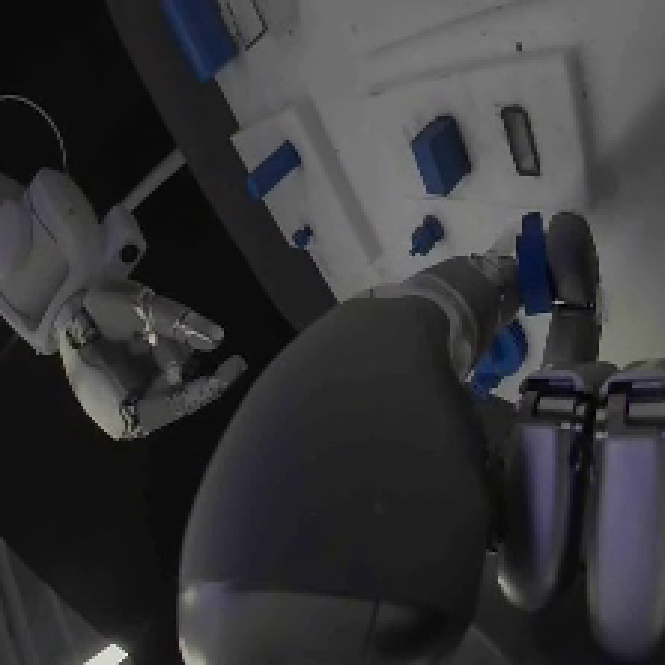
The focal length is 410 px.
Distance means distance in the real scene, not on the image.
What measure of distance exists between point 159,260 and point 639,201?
1.531 meters

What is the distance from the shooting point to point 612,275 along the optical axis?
0.141m

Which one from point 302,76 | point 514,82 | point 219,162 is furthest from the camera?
point 219,162

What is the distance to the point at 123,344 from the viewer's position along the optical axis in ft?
1.091

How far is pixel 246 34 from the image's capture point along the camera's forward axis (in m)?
0.224

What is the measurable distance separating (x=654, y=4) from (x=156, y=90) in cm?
68.3

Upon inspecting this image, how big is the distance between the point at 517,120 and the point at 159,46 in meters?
0.502

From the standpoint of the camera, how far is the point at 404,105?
0.569 feet

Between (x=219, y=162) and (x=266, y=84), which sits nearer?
(x=266, y=84)

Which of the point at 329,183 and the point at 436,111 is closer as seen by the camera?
the point at 436,111

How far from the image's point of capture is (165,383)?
1.155 feet

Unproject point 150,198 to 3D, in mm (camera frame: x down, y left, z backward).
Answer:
(-380, 699, -1486)

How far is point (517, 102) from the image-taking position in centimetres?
12.3

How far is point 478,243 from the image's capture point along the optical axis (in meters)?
0.207

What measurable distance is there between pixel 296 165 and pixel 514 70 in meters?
0.192

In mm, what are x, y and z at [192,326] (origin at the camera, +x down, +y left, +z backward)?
(-3, 111, -324)

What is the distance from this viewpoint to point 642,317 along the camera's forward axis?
0.140 metres

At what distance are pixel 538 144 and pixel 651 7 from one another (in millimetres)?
58

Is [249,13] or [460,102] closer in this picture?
[460,102]

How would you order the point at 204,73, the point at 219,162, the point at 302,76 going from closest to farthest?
1. the point at 302,76
2. the point at 204,73
3. the point at 219,162

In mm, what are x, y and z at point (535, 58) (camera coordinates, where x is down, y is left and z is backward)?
(-72, -59, -107)

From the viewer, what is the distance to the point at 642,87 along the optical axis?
8.8cm

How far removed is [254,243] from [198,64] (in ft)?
1.225
